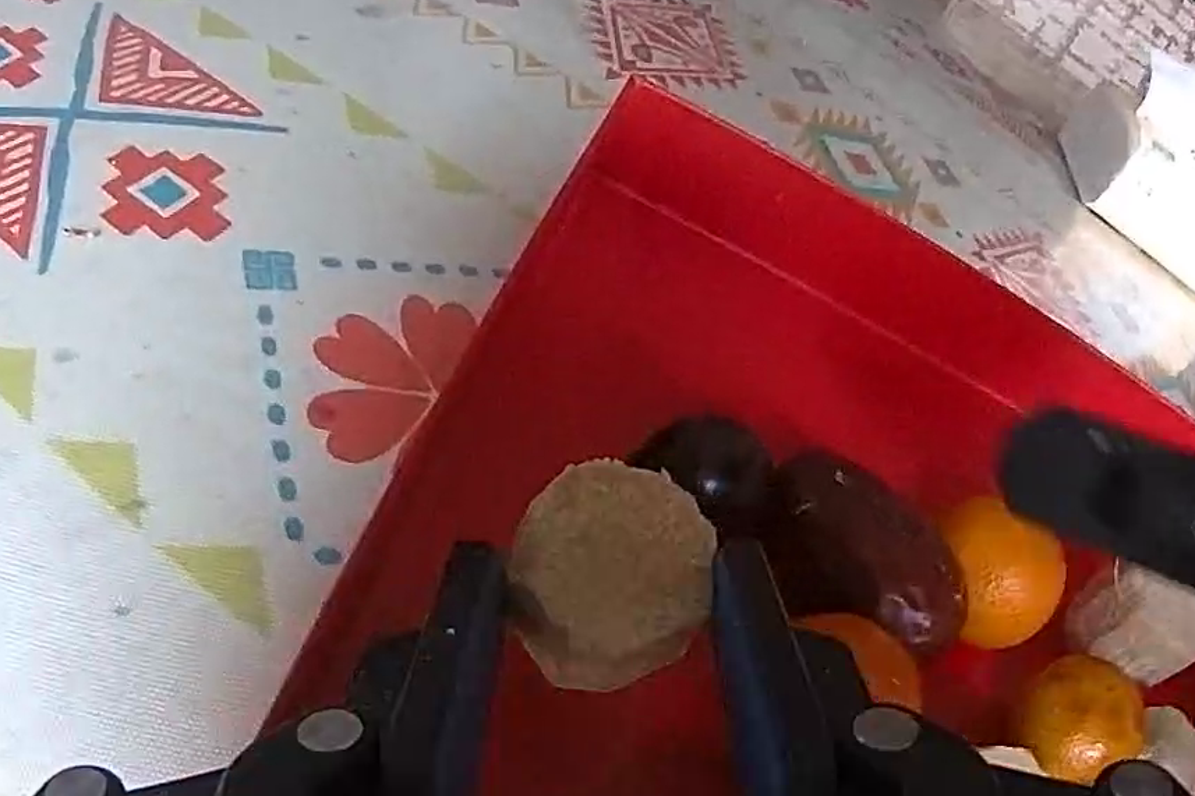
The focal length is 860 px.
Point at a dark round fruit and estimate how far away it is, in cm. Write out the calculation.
Position in the image: (707, 456)
Edge pixels: (665, 427), (766, 506)
Span in the image = √((766 - 665)² + (506 - 427)²) = 128 px
Actual span ≈ 2.5 cm
Depth = focal length × actual span / span in the image = 860 × 2.5 / 128 = 16.8 cm
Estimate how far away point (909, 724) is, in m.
0.078
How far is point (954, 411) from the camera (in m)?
0.236
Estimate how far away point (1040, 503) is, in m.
0.112
